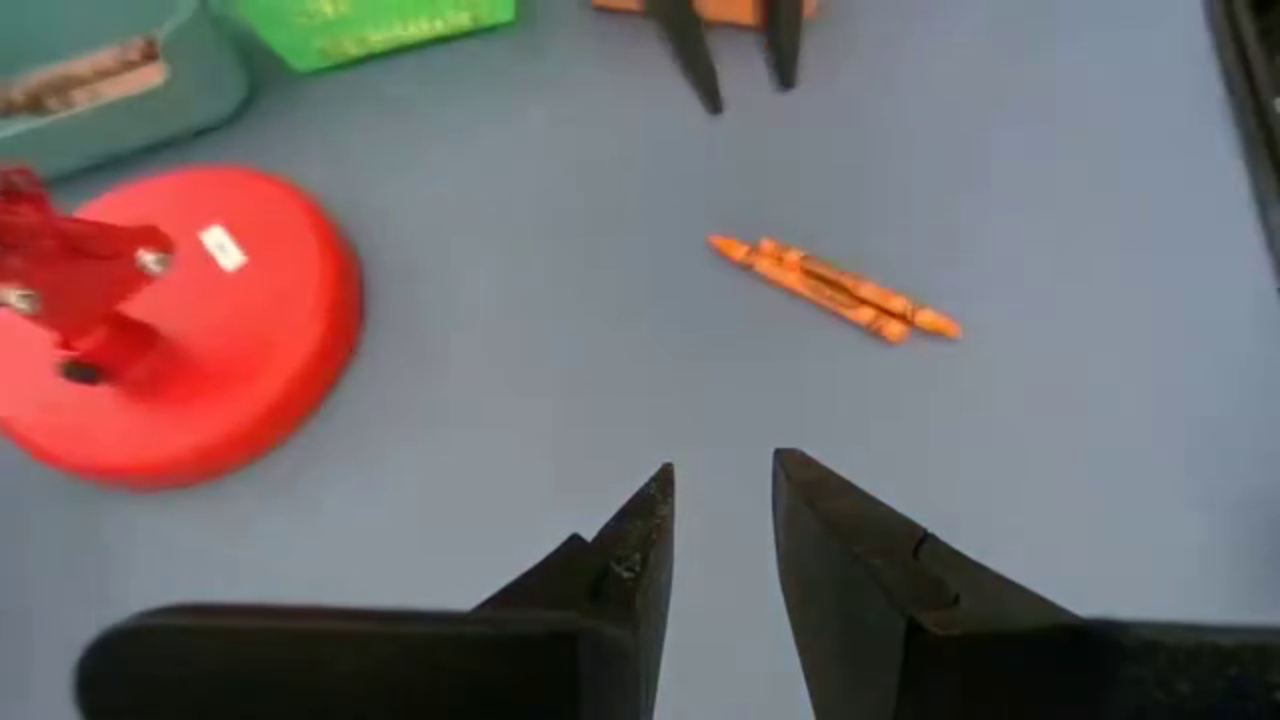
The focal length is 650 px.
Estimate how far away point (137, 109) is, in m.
0.306
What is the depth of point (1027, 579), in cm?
22.9
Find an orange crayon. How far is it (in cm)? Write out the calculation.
Position in the image: (825, 293)
Edges: (711, 236), (909, 336)
Size in the image = √((909 − 711)² + (336 − 236)²) = 222 px
True size ≈ 9.4 cm
Depth = focal length × true size / size in the image = 650 × 9.4 / 222 = 27.5 cm
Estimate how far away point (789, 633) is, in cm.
22.5
